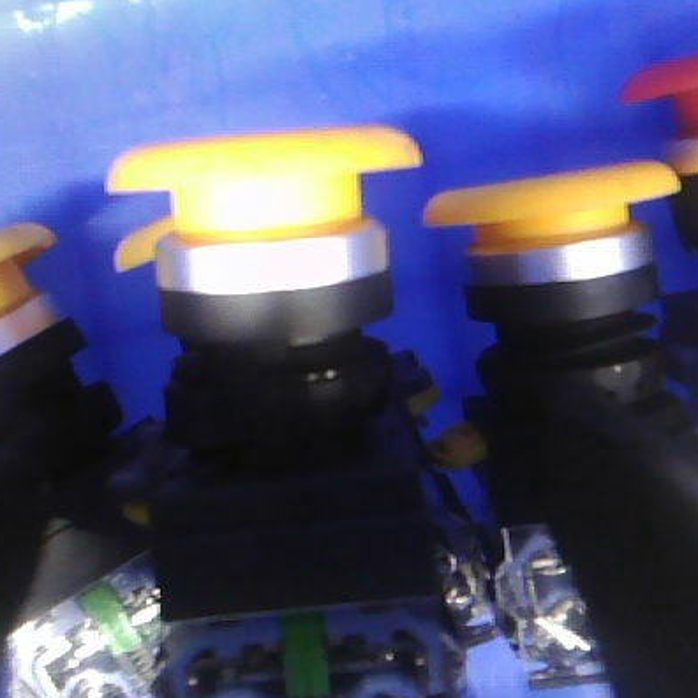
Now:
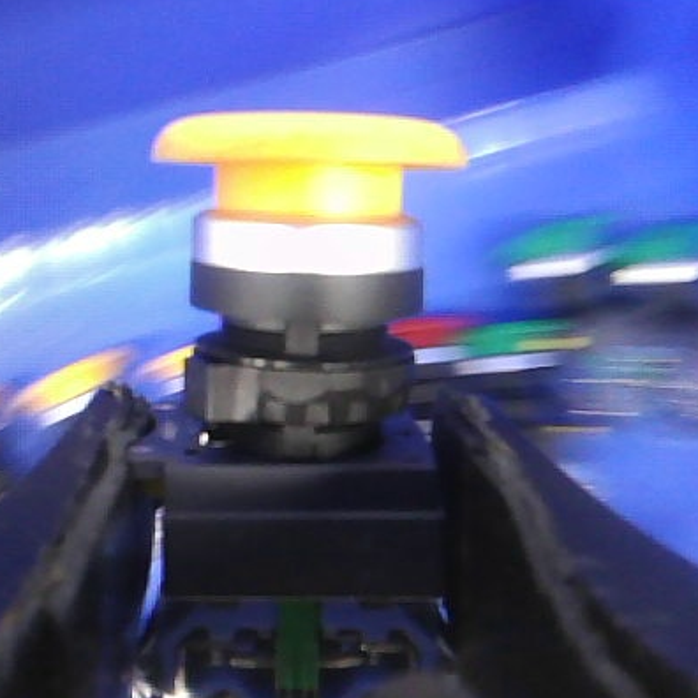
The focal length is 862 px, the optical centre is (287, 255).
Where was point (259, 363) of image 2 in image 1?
moved
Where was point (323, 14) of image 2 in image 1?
out of view
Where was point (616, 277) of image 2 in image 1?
out of view
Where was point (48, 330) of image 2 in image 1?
[164, 81]
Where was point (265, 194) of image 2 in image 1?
moved
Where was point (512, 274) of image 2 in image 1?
out of view
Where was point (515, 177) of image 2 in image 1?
out of view
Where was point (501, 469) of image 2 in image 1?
on the gripper
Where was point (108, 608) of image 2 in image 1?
on the gripper
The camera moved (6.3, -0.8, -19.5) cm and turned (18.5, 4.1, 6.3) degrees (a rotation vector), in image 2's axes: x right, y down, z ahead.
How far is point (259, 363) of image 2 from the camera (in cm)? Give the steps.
Match in image 1: it moved, so can't triangulate
Depth by eye ~ 9.9 cm
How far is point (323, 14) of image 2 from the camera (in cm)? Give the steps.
Match in image 1: out of view, so can't triangulate
Depth by eye ~ 35.0 cm
